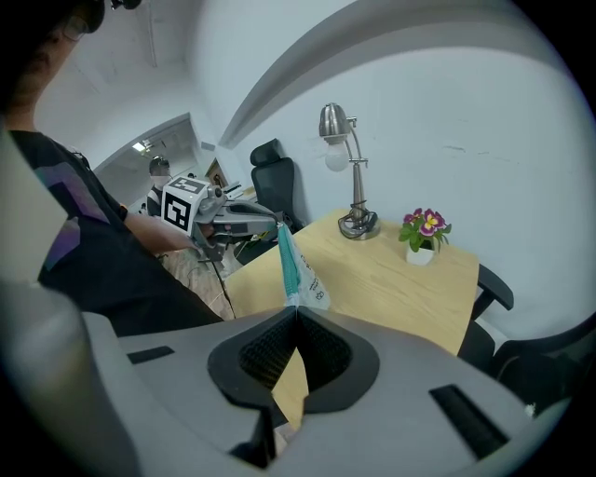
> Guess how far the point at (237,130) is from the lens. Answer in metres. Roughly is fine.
1.33 m
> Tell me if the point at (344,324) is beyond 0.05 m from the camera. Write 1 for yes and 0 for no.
1
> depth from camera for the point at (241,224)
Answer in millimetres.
216 mm
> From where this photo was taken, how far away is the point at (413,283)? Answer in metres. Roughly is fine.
0.28 m
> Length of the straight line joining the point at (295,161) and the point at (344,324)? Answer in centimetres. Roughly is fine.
107 cm
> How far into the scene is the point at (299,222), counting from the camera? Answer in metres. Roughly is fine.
1.14 m
